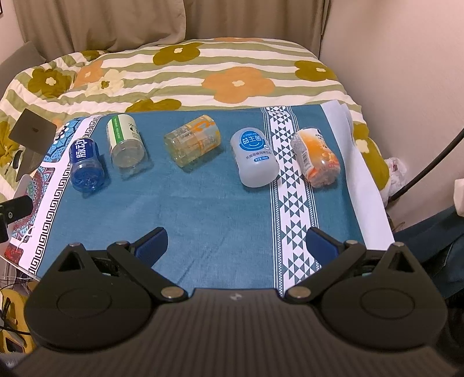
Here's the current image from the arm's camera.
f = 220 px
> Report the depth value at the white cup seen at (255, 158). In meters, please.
About 0.30 meters from the camera.
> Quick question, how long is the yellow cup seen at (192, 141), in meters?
Roughly 0.09 meters.
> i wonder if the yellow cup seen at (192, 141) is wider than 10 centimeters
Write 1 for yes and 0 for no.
0
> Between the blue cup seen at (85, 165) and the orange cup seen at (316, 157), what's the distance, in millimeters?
Close to 364 millimeters.
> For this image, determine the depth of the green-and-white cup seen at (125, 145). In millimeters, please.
It's about 320 millimeters away.
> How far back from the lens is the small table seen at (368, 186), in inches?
Roughly 11 inches.
